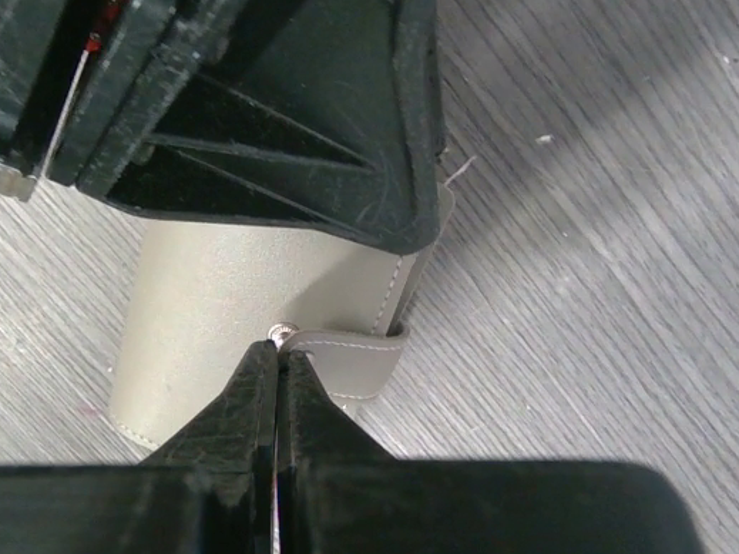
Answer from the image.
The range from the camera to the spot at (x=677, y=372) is 0.186 metres.
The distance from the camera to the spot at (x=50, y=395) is 0.215 metres.
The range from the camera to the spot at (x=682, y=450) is 0.196 metres.
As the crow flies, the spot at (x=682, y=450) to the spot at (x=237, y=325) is 0.138 metres.
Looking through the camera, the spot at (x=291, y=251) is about 0.172 metres away.
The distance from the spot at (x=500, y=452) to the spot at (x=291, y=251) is 0.095 metres.
